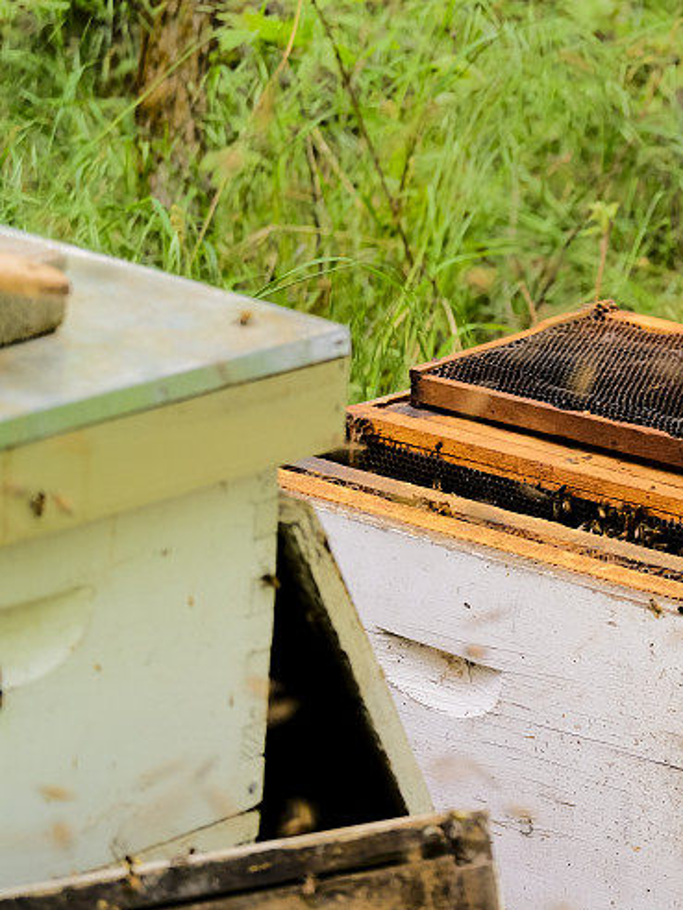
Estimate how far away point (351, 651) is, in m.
3.542
